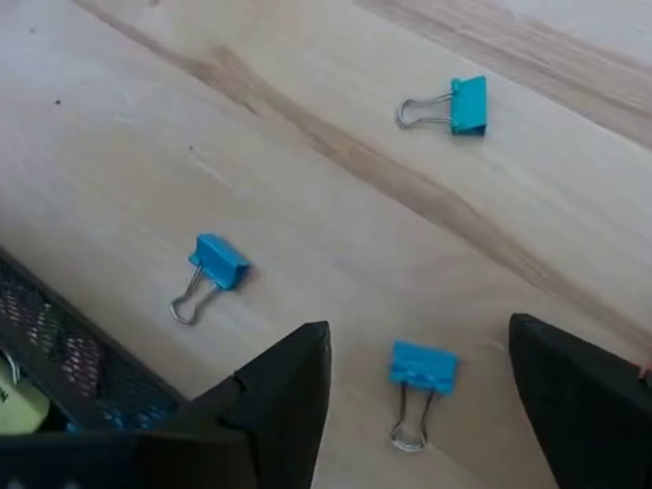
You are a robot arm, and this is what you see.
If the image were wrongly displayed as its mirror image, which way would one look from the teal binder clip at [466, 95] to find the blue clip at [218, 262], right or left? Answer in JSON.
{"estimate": "right"}
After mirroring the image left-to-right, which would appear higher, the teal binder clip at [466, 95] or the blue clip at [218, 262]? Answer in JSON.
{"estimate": "the teal binder clip"}
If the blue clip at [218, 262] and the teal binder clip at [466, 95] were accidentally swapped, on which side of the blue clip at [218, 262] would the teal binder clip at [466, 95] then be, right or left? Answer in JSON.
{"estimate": "left"}
